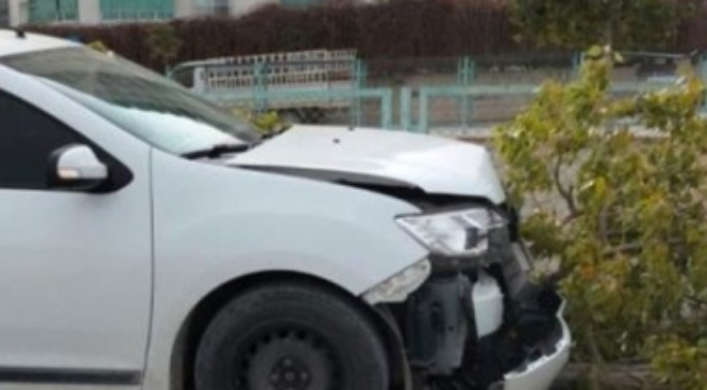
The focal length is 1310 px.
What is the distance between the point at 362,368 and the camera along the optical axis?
183 inches

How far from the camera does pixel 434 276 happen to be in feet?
15.2

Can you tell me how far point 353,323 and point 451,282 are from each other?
1.21 ft

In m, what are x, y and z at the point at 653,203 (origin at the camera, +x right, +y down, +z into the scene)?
(1.18, 0.04, 5.40)

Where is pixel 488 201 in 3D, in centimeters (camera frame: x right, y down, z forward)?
(49, 3, 495)

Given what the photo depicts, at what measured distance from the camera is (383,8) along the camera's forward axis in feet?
172

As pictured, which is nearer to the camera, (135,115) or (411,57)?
(135,115)

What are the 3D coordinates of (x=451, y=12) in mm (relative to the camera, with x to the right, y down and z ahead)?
(3756, -7175, 52618)

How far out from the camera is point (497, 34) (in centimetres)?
5279

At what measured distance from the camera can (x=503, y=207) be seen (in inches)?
206

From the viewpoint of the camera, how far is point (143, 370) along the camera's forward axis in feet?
15.5

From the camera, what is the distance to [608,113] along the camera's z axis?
5.84 meters

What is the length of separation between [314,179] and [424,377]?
814mm

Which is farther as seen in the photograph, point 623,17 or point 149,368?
point 623,17

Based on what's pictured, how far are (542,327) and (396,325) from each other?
2.33 feet

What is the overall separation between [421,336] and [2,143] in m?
1.71

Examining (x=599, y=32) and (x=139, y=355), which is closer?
(x=139, y=355)

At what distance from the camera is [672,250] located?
18.1 feet

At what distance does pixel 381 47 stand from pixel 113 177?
48.2 meters

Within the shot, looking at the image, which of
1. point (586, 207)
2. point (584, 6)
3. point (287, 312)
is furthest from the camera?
point (584, 6)

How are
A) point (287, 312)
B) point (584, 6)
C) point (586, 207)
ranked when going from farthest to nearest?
point (584, 6) > point (586, 207) > point (287, 312)

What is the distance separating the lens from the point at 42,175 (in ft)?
15.6

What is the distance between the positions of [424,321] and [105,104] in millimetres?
1487
